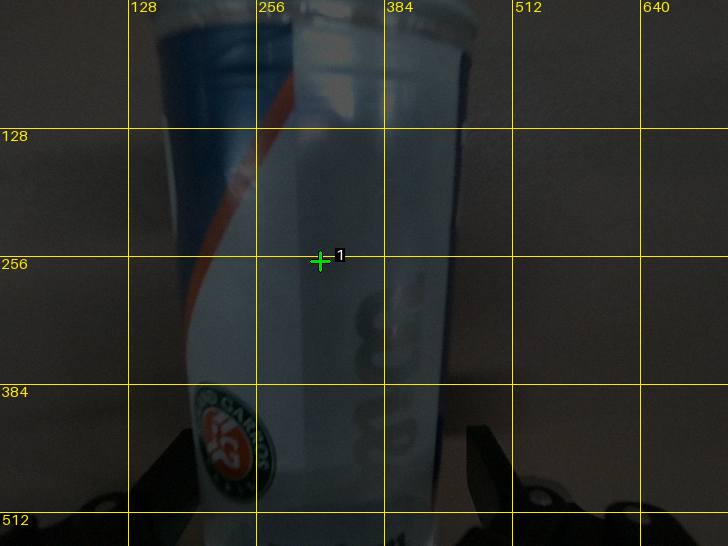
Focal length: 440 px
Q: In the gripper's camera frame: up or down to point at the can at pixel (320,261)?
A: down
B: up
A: B
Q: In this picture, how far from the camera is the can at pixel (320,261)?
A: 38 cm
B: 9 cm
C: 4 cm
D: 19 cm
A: B
